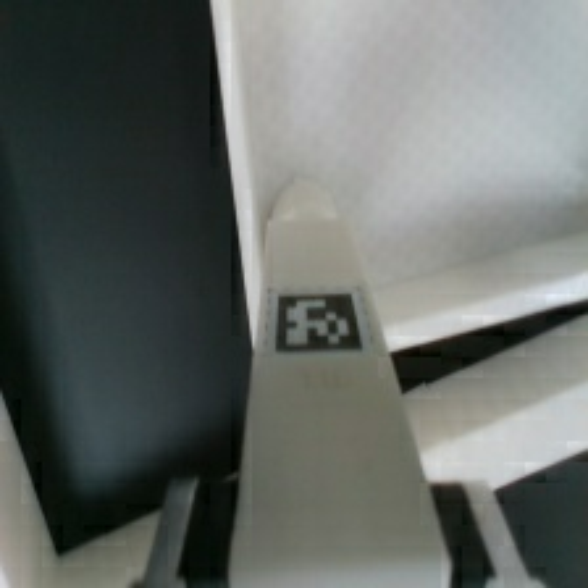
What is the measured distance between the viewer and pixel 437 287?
18.7 centimetres

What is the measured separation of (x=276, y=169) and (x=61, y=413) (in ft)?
0.43

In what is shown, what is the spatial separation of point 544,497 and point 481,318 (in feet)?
0.30

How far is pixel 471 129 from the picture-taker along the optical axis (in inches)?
7.28

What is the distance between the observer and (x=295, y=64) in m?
0.18

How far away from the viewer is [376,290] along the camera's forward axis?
0.20 metres

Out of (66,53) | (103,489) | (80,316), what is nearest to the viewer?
(66,53)

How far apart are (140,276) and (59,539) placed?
0.329 feet

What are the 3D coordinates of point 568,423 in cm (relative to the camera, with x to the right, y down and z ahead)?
(12.2, 3.4, 18.7)

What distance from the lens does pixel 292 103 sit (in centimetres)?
18.0

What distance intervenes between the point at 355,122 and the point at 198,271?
8.3cm

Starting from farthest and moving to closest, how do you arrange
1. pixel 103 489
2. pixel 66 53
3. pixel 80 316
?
pixel 103 489 → pixel 80 316 → pixel 66 53

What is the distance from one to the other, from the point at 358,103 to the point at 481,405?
0.10 meters

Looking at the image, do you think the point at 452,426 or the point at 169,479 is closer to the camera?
the point at 452,426

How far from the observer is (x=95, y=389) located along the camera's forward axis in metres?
0.21

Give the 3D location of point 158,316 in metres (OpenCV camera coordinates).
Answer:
(-0.068, 0.007, 0.201)

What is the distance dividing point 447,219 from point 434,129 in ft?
0.08

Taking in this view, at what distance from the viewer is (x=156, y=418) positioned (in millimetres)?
213

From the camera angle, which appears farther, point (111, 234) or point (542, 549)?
point (542, 549)

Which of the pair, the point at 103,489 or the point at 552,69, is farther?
the point at 103,489

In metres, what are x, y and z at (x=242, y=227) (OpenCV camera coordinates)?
(-0.024, -0.015, 0.180)

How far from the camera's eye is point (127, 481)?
219mm

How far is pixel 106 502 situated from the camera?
221 mm
